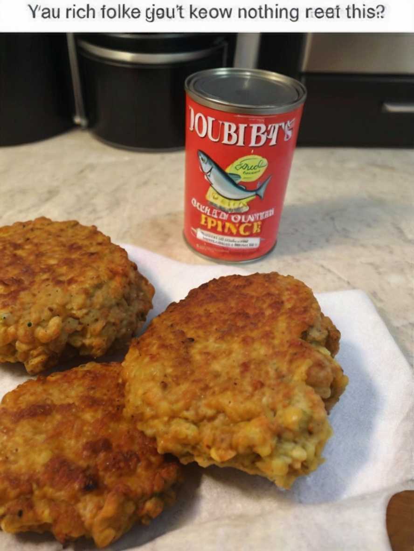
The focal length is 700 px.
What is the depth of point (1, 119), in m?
0.583
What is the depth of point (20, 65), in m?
0.548
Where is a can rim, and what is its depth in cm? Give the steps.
Location: (244, 107)
Opposite edges: (184, 88), (306, 96)
Size in the image = sqrt((306 - 184)^2 + (96 - 88)^2) = 122 px
Actual size ≈ 7.0 cm
Distance = focal length * actual size / size in the image = 700 * 7.0 / 122 = 40.2 cm
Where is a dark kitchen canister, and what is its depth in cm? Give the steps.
Location: (141, 84)
Opposite edges: (86, 117), (222, 37)
Size in the image = sqrt((222 - 86)^2 + (117 - 37)^2) = 158 px
Actual size ≈ 12.6 cm
Distance = focal length * actual size / size in the image = 700 * 12.6 / 158 = 55.8 cm
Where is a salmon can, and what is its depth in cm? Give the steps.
Location: (238, 158)
Opposite edges: (227, 261), (248, 69)
Size in the image = sqrt((248 - 227)^2 + (261 - 69)^2) = 193 px
Actual size ≈ 11.7 cm
Distance = focal length * actual size / size in the image = 700 * 11.7 / 193 = 42.4 cm
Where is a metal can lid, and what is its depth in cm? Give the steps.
Location: (245, 90)
Opposite edges: (185, 86), (305, 96)
Size in the image = sqrt((305 - 185)^2 + (96 - 86)^2) = 120 px
Actual size ≈ 7.3 cm
Distance = focal length * actual size / size in the image = 700 * 7.3 / 120 = 42.6 cm
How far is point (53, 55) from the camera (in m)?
0.572
